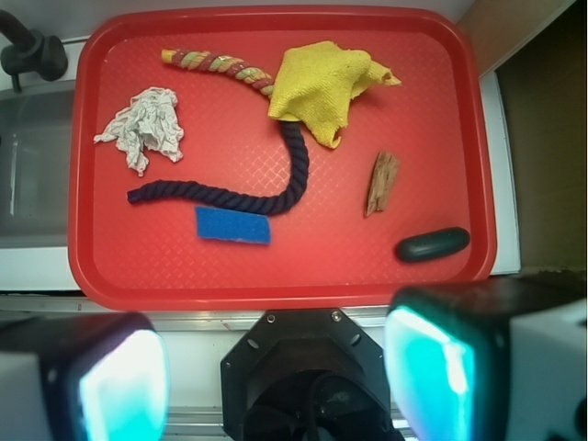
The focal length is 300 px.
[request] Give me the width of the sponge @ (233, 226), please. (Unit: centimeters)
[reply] 2.9
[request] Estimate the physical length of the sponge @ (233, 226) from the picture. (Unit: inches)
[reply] 2.7
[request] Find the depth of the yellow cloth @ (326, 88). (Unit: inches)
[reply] 10.4
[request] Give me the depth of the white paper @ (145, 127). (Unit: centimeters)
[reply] 28.1
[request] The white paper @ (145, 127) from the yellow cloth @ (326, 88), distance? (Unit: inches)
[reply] 6.7
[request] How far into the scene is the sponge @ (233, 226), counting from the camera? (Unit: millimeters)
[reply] 287
